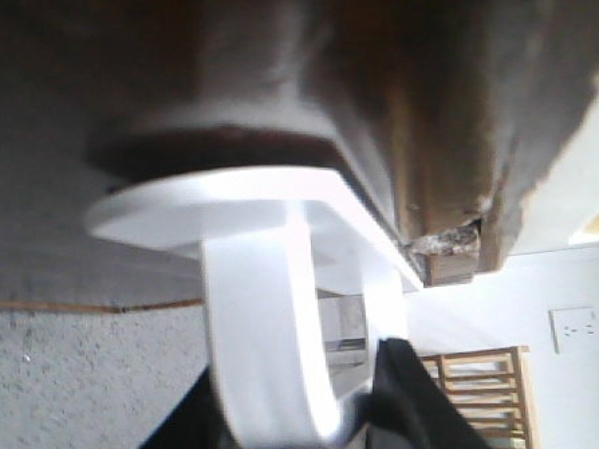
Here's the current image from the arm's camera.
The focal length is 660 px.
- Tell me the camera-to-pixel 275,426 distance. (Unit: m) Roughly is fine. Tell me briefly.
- It's roughly 0.08 m from the lens.
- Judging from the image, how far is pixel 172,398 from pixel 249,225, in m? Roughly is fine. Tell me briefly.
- Around 0.39 m.
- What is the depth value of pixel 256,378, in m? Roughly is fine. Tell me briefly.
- Somewhere near 0.08 m.
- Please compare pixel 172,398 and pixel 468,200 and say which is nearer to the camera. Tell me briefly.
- Pixel 468,200 is in front.
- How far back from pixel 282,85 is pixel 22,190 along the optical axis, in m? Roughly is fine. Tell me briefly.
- Around 0.02 m deeper.
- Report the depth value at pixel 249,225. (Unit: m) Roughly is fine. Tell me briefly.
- Estimated at 0.08 m.
